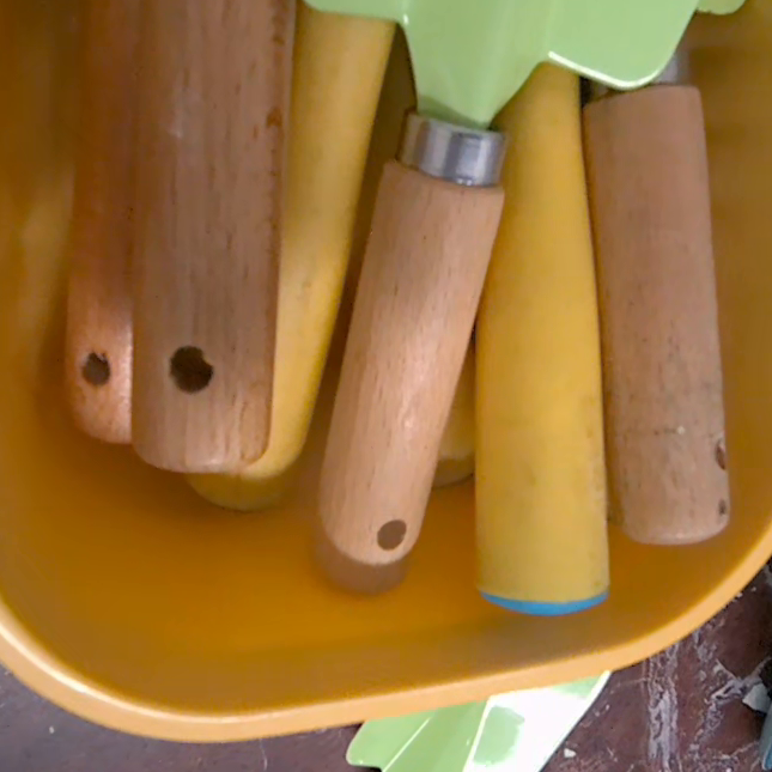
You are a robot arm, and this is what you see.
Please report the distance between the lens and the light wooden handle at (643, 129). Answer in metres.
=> 0.147m.
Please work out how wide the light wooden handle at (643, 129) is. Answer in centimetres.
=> 2.2cm.
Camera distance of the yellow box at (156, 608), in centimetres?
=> 14.6cm.
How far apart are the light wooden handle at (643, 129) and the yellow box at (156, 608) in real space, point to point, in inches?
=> 4.7in.
